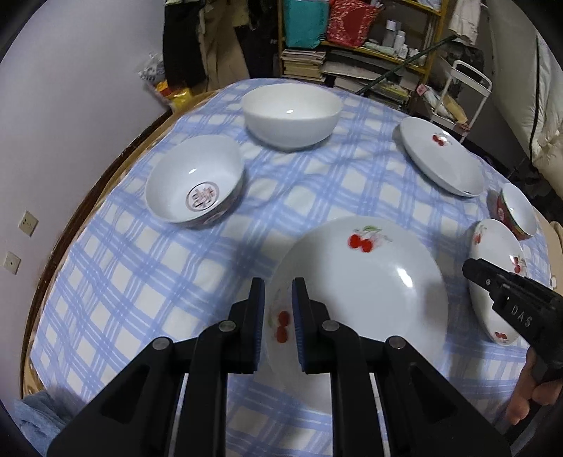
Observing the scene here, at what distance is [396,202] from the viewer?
0.24 meters

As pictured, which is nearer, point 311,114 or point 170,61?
point 311,114

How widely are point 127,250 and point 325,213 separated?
24.0 cm

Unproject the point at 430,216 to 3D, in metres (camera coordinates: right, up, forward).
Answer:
(0.198, 0.016, 0.233)

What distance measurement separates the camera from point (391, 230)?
20.1 cm

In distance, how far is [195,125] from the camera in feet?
1.10

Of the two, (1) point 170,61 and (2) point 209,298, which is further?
(1) point 170,61

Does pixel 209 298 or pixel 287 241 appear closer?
pixel 209 298

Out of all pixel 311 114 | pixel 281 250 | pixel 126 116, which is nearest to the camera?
pixel 281 250

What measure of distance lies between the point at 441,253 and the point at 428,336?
0.348 ft

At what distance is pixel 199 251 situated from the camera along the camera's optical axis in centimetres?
21.6

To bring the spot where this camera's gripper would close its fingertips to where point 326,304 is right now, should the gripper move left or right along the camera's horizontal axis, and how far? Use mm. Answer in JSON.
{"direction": "right", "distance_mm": 45}

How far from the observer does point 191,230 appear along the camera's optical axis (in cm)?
22.9

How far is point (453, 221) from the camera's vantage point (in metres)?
0.23

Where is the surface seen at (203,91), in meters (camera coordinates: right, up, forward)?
(-0.364, 0.665, 0.852)

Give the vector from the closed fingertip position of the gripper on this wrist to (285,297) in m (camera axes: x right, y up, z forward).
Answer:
(0.006, -0.023, 0.047)

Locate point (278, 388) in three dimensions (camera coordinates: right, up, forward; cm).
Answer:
(0.0, -14.3, 15.6)

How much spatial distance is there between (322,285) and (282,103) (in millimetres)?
268

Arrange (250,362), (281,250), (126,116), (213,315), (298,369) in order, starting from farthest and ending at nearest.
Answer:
1. (126,116)
2. (281,250)
3. (213,315)
4. (298,369)
5. (250,362)

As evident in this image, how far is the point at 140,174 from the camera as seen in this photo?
0.29 m

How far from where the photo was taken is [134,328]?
0.17 meters

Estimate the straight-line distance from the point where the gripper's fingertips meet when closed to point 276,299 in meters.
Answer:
0.05

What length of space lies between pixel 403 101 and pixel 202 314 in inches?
44.66

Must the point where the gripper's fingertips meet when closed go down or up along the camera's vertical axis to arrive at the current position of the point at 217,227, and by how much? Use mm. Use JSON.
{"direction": "up", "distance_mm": 36}

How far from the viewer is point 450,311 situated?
177 mm

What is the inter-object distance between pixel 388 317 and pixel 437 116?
0.87m

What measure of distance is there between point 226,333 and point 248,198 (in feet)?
0.62
